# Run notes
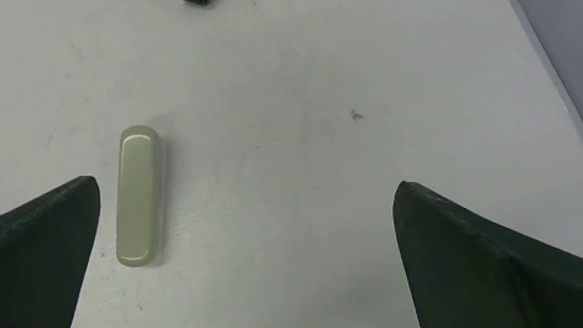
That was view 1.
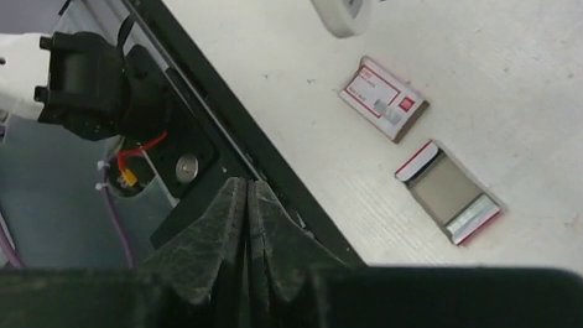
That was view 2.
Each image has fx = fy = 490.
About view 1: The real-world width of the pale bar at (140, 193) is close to 3 centimetres.
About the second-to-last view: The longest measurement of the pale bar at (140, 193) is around 10 centimetres.
